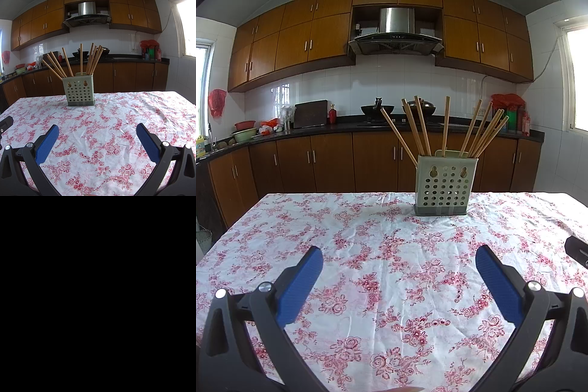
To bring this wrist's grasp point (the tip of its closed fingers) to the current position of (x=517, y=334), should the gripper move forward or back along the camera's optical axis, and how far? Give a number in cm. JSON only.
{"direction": "back", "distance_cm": 9.2}

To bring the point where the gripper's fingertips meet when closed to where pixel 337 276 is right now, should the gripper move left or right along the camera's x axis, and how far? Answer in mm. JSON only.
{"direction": "left", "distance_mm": 91}

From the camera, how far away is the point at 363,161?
1550 mm

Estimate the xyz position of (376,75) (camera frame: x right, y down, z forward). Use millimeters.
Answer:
(-188, -1325, 1735)

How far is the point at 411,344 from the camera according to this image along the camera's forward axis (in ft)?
0.528

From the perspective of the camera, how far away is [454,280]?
0.251 metres

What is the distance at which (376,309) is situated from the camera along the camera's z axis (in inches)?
8.21

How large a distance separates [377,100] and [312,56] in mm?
853

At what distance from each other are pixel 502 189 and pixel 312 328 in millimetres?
1968

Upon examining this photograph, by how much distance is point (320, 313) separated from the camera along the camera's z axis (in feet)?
0.641

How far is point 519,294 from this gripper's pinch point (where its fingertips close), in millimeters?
88

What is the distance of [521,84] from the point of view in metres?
1.593

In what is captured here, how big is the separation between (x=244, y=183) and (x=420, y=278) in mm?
1937

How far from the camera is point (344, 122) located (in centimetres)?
191.6

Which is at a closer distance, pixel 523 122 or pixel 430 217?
pixel 430 217

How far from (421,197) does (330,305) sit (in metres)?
0.293

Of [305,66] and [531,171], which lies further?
[531,171]

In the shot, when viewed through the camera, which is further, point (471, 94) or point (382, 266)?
point (471, 94)

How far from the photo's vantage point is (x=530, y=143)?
1464 mm

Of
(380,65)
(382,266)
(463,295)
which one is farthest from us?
(380,65)

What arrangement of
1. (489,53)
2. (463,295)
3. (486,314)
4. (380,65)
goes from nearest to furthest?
(486,314), (463,295), (489,53), (380,65)

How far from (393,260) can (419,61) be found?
2141mm

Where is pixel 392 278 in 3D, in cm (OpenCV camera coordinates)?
(0.0, 12.5, 26.0)

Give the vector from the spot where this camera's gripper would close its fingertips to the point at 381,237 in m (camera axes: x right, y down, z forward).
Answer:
(-0.027, 0.045, 0.228)

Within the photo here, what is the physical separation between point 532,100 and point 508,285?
2.397 meters

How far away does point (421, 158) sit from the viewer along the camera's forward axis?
1.207 ft

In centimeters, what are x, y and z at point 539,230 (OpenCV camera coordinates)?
(36.5, 8.6, 34.5)
